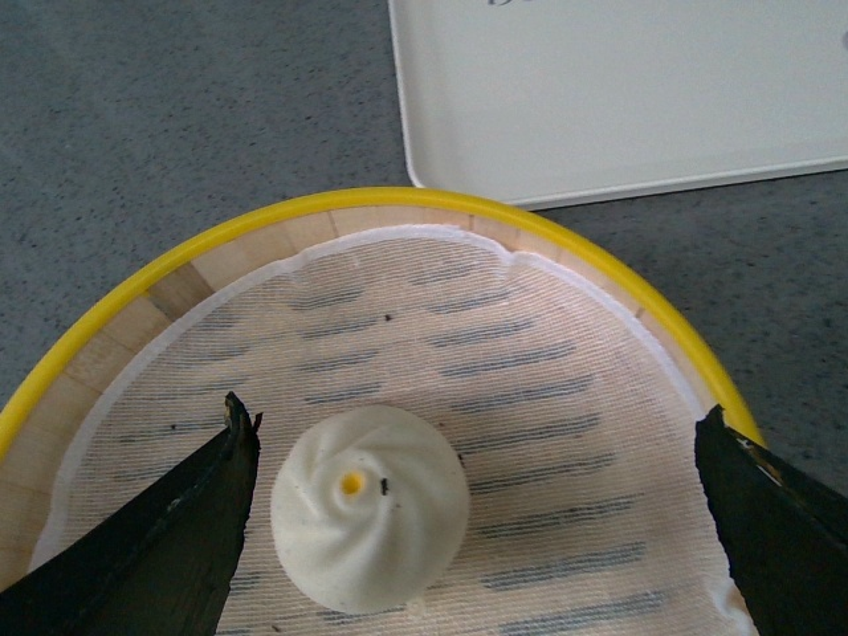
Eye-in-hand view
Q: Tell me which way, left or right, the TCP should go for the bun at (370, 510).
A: left
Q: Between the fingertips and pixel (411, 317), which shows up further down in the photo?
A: the fingertips
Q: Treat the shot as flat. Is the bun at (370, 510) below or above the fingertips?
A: below
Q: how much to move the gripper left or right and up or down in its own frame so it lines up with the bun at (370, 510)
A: left 2.2 cm, down 3.7 cm
